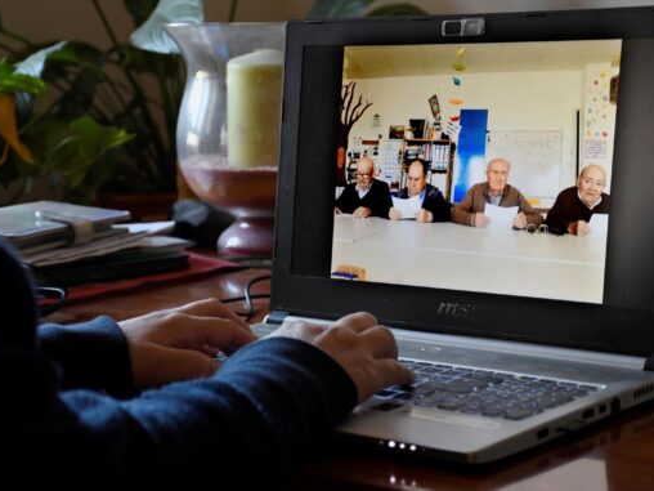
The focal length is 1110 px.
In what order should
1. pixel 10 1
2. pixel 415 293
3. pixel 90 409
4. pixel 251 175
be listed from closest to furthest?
pixel 90 409 < pixel 415 293 < pixel 251 175 < pixel 10 1

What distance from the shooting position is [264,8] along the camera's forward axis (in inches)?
78.6

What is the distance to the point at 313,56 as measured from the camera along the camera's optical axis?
3.40ft

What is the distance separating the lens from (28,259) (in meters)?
1.24

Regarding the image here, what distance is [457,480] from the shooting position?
0.64m

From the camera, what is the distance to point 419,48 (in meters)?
0.99

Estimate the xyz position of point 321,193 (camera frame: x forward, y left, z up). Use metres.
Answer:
(1.03, 0.01, 0.05)

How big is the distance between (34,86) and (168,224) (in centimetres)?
26

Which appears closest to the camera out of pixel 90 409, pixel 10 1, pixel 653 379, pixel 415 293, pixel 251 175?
pixel 90 409

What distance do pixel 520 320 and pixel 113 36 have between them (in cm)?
123

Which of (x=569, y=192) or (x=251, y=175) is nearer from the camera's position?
(x=569, y=192)

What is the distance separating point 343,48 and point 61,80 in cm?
112

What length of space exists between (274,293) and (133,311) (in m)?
0.18

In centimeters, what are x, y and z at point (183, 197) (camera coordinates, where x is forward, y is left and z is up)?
(172, 22, 7)

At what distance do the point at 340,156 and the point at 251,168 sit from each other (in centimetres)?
43

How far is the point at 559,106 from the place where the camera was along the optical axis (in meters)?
0.92

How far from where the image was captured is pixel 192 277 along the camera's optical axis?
134 centimetres

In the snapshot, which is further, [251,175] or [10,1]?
[10,1]

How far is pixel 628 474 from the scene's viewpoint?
657 millimetres

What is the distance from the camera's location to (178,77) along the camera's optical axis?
193 cm

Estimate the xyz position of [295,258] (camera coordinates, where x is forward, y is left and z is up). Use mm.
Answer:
(1037, 29, -12)

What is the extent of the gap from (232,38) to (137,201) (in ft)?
1.60

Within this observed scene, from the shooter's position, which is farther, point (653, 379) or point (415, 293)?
point (415, 293)
